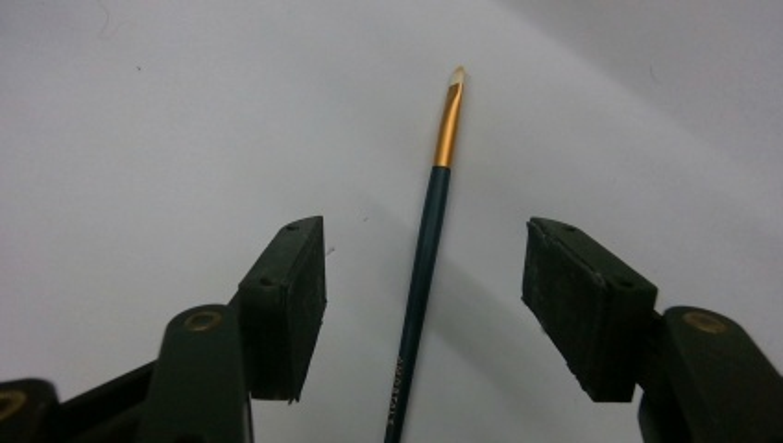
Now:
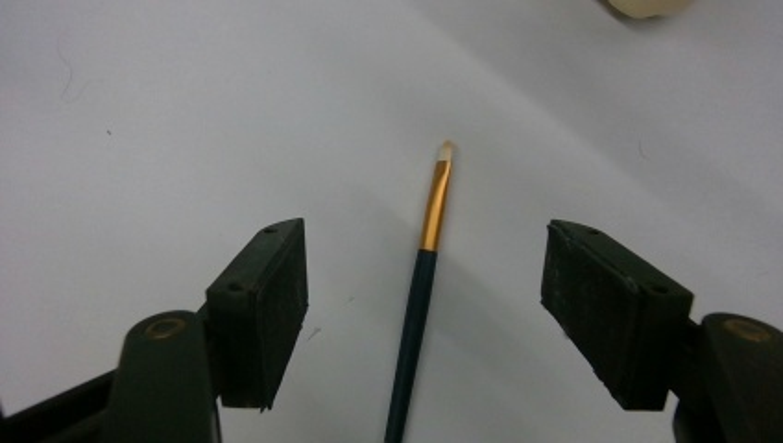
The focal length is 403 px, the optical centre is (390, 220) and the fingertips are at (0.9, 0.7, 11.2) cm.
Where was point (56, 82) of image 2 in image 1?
[94, 24]
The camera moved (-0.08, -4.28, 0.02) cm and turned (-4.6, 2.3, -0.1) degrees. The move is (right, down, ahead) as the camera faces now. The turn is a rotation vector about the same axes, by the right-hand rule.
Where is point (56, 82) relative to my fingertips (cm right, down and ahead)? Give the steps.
Same point in image 1: (94, 24)
Lens distortion: small
Corrected for the turn = (94, 24) rotated by (4.6, -2.3, 0.1) degrees = (54, -26)
Shift in y = -26 - 82 = -108 px
Pixels from centre = -26 - 220 = -246 px
Depth = (focal length * move down - pixels from centre * move ahead) / shift = (403 * (-4.28) - (-246) * 0.02) / (-108) = (-1724.84 - (-4.92)) / (-108) = -1719.92 / (-108) = 15.9 cm
Right of the camera = (x - centre x) * depth / focal length = (56 - 390) * 15.9 / 403 = -13.2 cm
Down from the camera = (y - centre y) * depth / focal length = (82 - 220) * 15.9 / 403 = -5.4 cm
From the fingertips = (right, down, depth) - fingertips = (-13.2, -5.4, 15.9) - (0.9, 0.7, 11.2) = (-14.1, -6.1, 4.7) cm
Between the fingers? no
